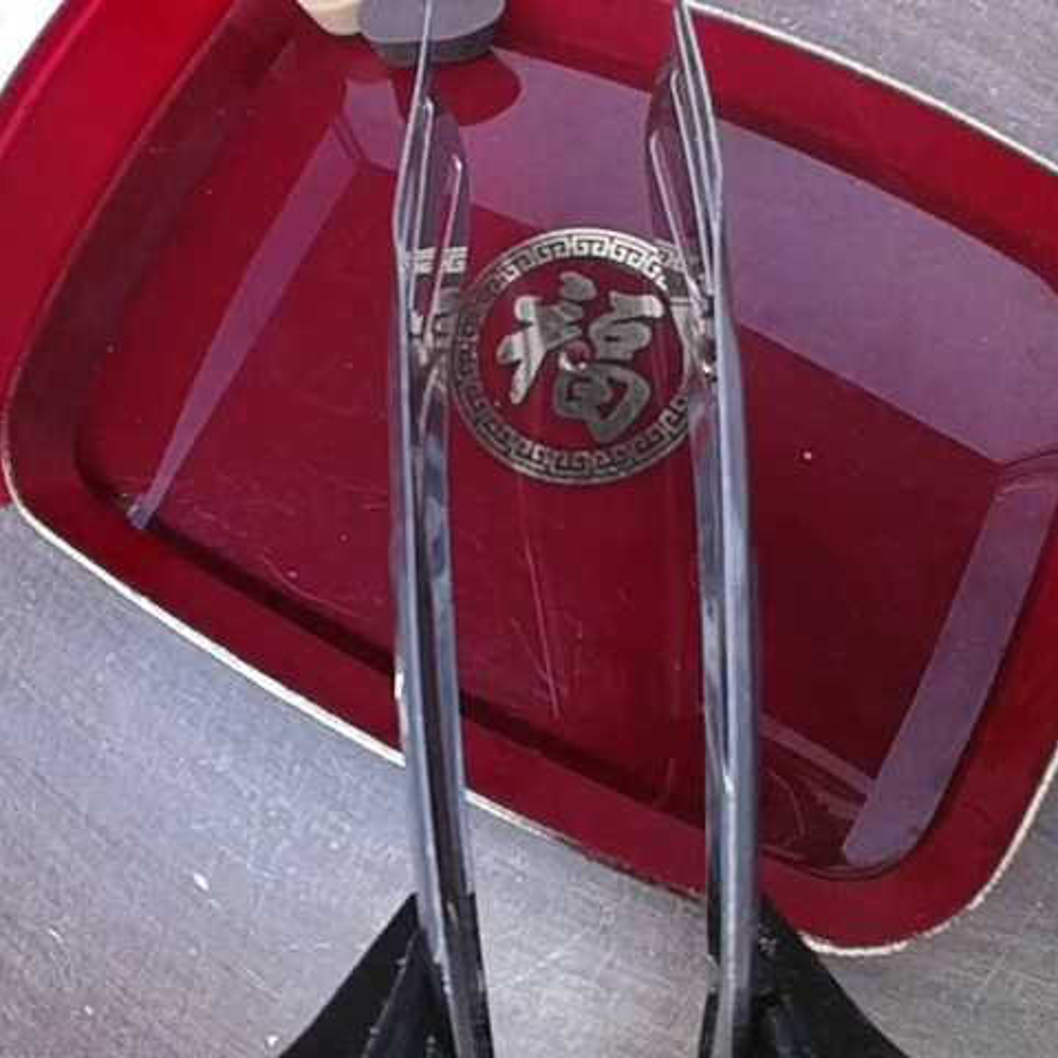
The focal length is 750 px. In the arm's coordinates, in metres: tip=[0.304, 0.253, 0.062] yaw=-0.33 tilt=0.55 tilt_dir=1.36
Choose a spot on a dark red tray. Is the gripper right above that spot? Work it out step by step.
Dark red tray: pixel (957, 320)
Going straight down, the gripper lands at: (599, 855)
Error right in the picture ≈ 0.080 m
Error up in the picture ≈ 0.103 m
Picture right, in the arm's axes = (cos(yaw), sin(yaw)) = (cos(-0.33), sin(-0.33)) = (0.946, -0.324)
Picture up, in the arm's axes = (-sin(yaw), cos(yaw)) = (0.324, 0.946)
Move = error right · picture right + error up · picture up = 0.080 · (0.946, -0.324) + 0.103 · (0.324, 0.946) = (0.109, 0.072) m
Goal = tip + move = (0.304, 0.253) + (0.109, 0.072) = (0.413, 0.325) m
Distance to move = √(0.109² + 0.072²) = 0.131 m
Lined up (within 0.02 m)? 0.131 ≥ 0.02, so no
